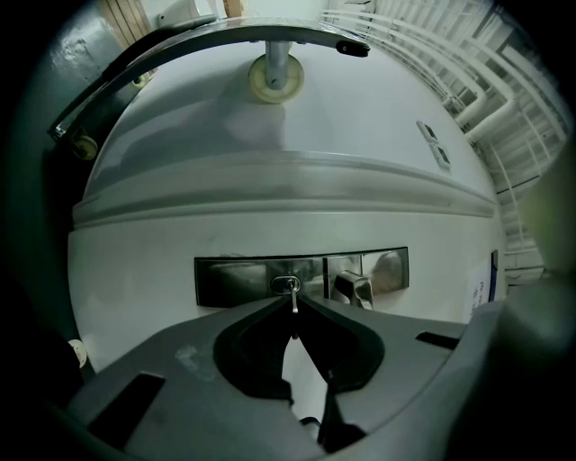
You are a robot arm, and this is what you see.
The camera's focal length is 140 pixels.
Out of the surface at (x=290, y=170) and the metal lock plate located at (x=238, y=280), which one is the farther away?
The surface at (x=290, y=170)

